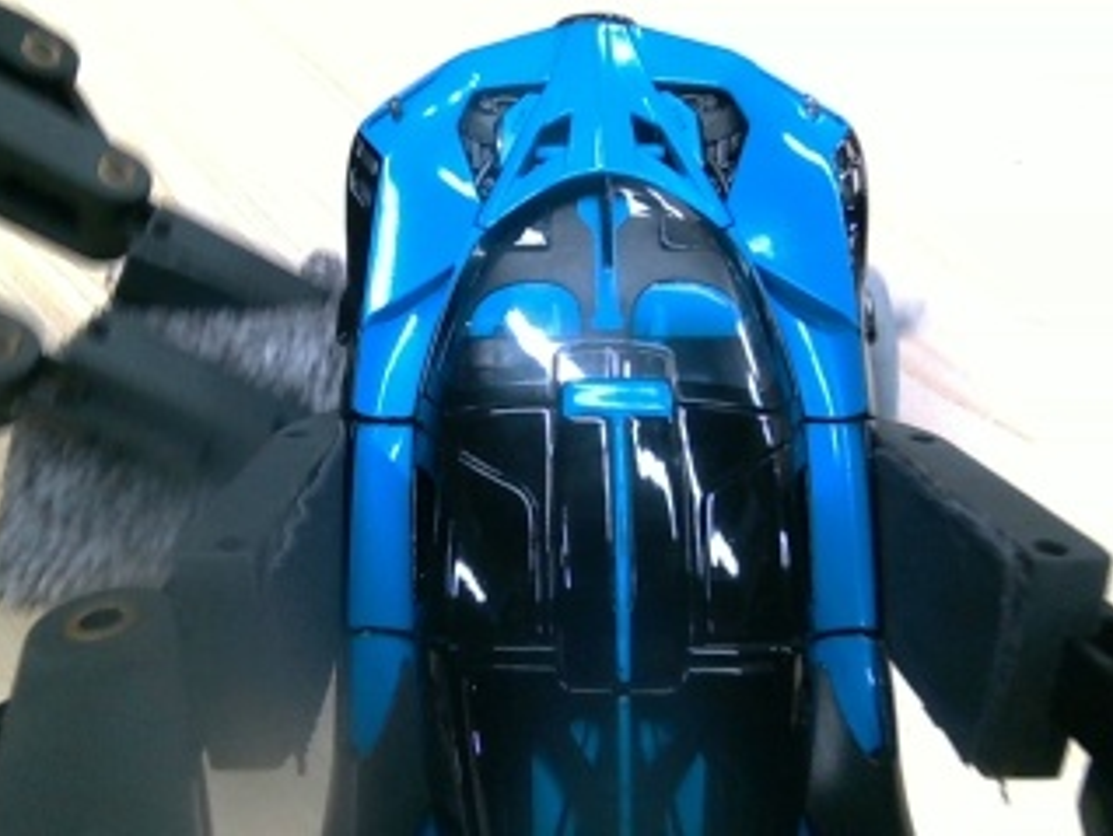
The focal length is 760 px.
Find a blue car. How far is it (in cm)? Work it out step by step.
Pixel: (617, 662)
Edge pixels: (351, 423), (866, 423)
Apparent size = 866 - 351 = 515 px
True size ≈ 5.5 cm
Depth = focal length * true size / apparent size = 760 * 5.5 / 515 = 8.1 cm
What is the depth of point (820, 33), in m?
0.260
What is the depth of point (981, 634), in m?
0.067
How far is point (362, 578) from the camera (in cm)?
7.9
